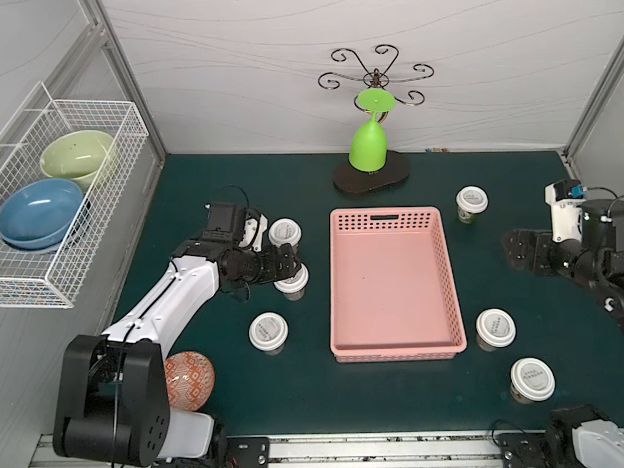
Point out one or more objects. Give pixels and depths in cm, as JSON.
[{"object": "blue bowl", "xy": [38, 215], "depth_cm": 66.4}, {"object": "dark oval stand base", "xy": [348, 180], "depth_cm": 117.0}, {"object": "green upside-down wine glass", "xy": [368, 144], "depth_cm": 92.4}, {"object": "aluminium base rail", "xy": [293, 459], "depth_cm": 76.3}, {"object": "bronze scroll stand rod", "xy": [381, 83], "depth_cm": 93.9}]
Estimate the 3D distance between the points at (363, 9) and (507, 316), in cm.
71.0
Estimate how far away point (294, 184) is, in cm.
116.8
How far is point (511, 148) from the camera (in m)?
1.261
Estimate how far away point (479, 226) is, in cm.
111.7
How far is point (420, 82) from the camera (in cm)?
94.0
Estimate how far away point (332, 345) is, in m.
0.802
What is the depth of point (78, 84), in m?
0.838
